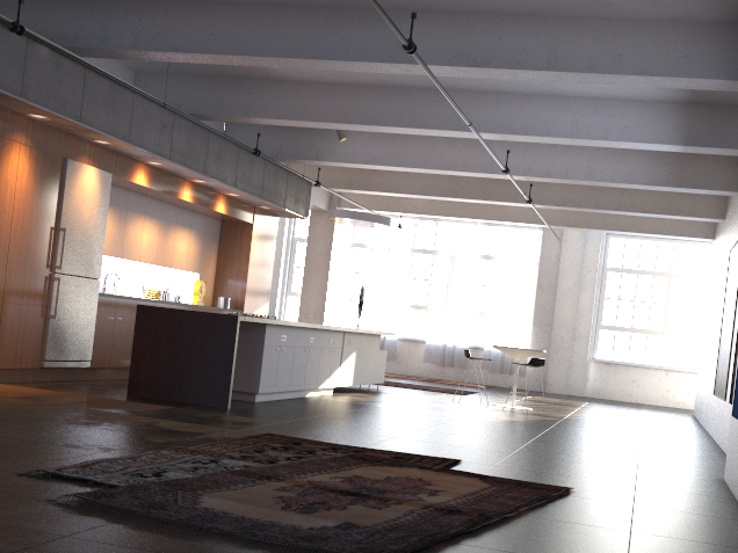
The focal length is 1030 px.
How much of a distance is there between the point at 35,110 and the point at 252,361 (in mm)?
3514

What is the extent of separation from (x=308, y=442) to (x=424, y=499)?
2459 millimetres

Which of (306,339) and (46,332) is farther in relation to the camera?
(306,339)

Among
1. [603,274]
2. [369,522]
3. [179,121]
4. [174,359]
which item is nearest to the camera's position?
[369,522]

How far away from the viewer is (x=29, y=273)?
35.6 ft

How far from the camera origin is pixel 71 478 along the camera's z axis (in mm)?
5499

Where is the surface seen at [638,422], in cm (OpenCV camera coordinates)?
(420, 227, 1573)

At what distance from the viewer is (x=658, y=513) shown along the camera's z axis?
6481mm

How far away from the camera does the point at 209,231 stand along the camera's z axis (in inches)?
641

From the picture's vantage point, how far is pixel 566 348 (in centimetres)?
2300

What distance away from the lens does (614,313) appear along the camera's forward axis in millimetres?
23180

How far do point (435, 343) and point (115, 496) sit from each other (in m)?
19.0

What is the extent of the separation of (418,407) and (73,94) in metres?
6.02

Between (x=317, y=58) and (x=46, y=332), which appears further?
(x=46, y=332)

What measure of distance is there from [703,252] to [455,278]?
5.62 m

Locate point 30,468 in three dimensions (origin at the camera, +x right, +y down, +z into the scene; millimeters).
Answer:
(-1851, 1057, 5654)

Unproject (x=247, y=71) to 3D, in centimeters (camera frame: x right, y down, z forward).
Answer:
(-149, -252, 1289)

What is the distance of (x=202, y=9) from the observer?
33.7 feet

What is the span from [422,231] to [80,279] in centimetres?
1350

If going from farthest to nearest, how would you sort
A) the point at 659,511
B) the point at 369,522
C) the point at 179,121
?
the point at 179,121
the point at 659,511
the point at 369,522

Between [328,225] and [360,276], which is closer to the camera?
[328,225]

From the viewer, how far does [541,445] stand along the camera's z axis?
10192 millimetres

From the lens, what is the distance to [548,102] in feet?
40.1
